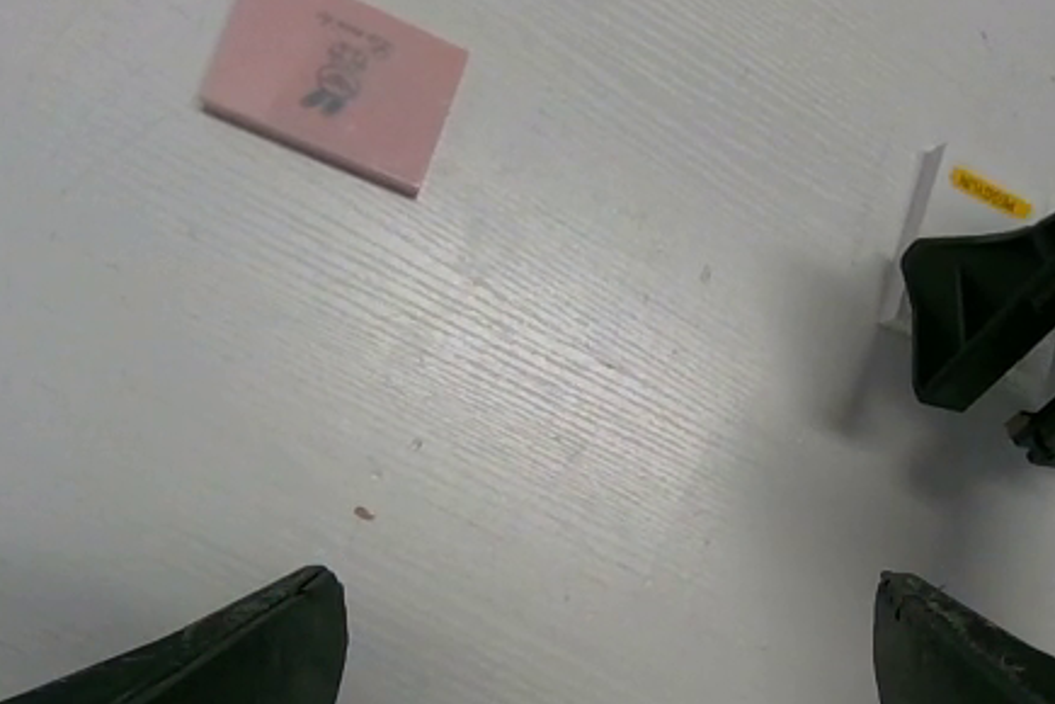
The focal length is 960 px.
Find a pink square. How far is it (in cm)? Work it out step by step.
Location: (314, 69)
Edge pixels: (226, 29), (443, 121)
Apparent span = sqrt((443 - 226)^2 + (121 - 29)^2) = 236 px
Actual span ≈ 7.4 cm
Distance = focal length * actual span / apparent span = 960 * 7.4 / 236 = 30.1 cm
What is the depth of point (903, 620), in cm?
13.0
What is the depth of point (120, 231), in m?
0.303
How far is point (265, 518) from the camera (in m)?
0.316
